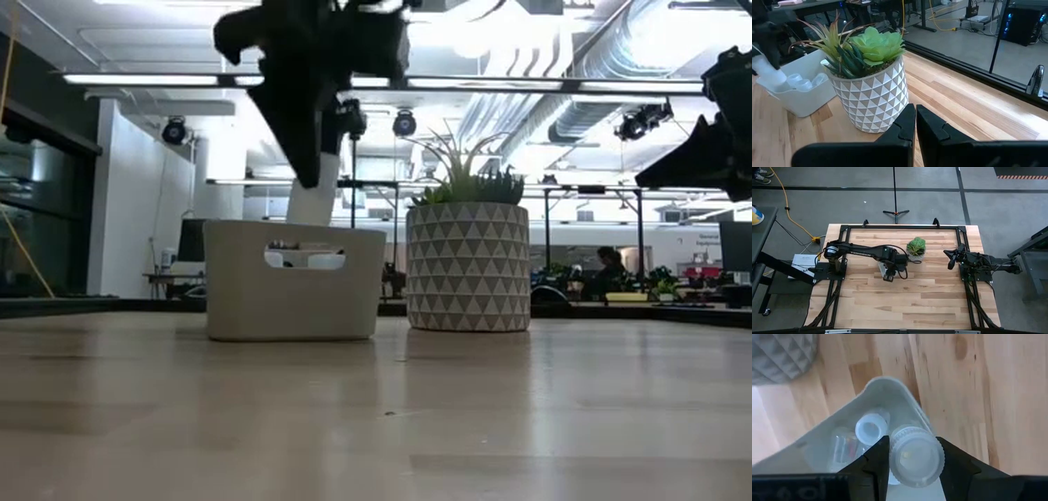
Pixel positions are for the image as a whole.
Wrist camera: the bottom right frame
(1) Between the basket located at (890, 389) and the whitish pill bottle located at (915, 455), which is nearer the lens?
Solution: whitish pill bottle
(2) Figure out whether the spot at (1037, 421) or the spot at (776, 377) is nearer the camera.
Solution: spot at (776, 377)
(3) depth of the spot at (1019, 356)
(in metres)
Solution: 0.203
